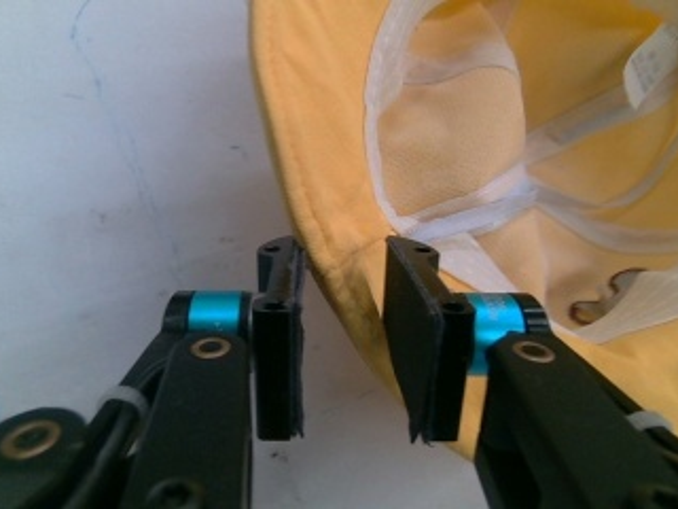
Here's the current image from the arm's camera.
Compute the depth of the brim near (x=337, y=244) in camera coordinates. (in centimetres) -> About 11.2 cm
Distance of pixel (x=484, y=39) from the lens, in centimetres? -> About 18.9 cm
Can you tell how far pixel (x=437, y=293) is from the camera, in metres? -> About 0.081 m
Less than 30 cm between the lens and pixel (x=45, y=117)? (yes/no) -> Yes
